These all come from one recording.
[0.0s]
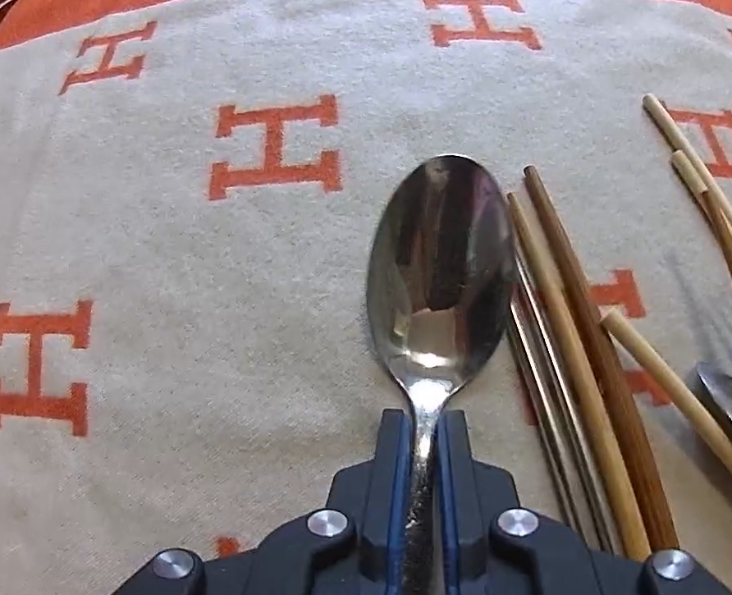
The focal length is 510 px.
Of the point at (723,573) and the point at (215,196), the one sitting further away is the point at (215,196).
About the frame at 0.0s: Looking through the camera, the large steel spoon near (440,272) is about 12.1 cm away.
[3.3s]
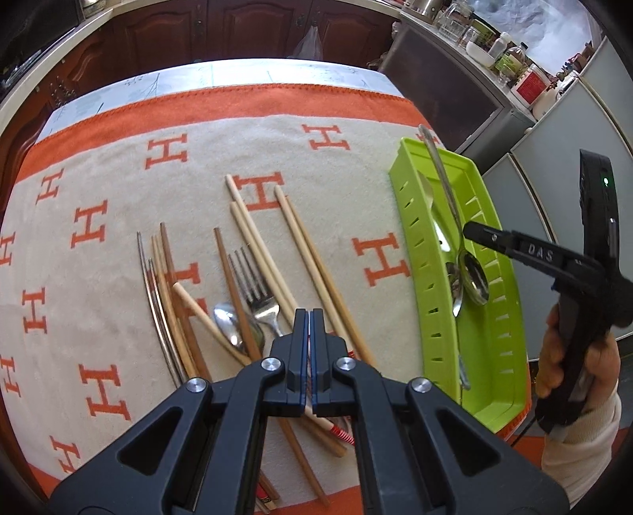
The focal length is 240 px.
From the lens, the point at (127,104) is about 21.6 cm away.
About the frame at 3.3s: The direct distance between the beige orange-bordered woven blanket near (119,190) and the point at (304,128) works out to 21.0 cm.
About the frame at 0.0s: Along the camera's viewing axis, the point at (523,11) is 19.6 cm out.
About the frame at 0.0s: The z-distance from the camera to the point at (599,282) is 14.3 cm.
